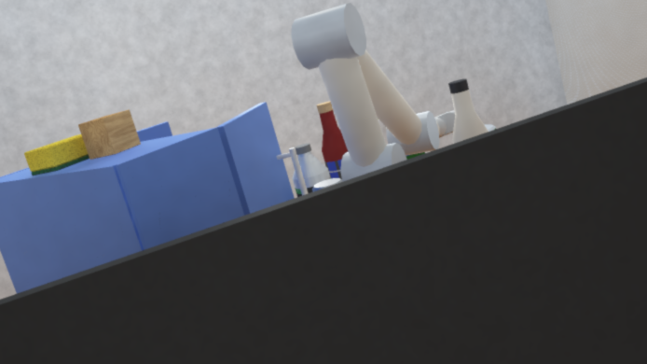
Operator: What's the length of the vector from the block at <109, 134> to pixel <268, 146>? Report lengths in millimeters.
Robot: Approximately 271 mm.
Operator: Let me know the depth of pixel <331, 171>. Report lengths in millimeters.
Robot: Approximately 1357 mm.
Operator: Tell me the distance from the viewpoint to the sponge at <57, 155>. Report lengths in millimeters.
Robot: Approximately 984 mm.
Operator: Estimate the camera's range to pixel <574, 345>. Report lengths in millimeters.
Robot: Approximately 783 mm.
